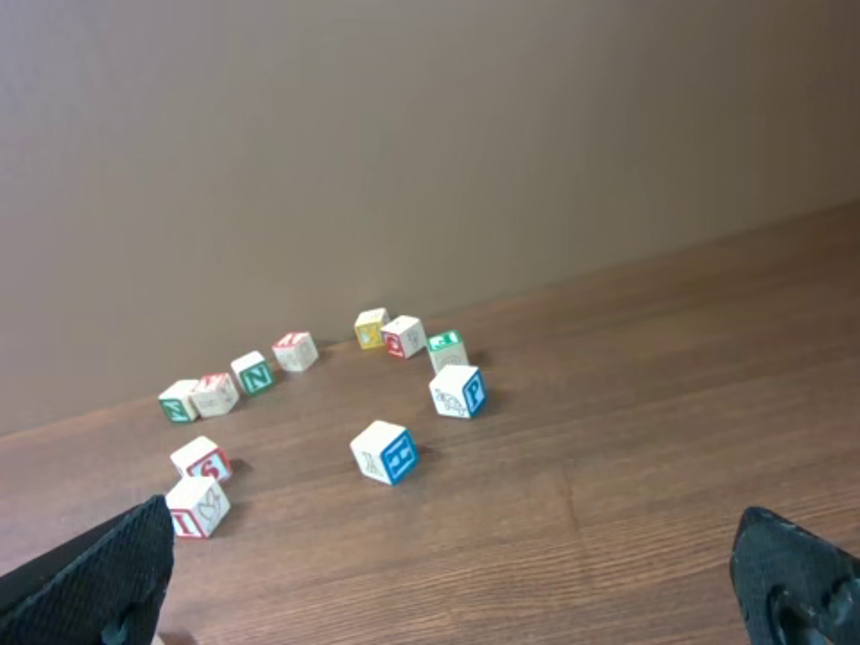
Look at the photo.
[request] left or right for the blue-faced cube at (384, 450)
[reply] left
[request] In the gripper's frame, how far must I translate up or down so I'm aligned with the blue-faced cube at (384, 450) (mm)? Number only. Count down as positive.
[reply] 170
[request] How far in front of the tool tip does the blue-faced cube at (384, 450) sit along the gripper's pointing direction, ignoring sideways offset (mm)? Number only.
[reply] 248
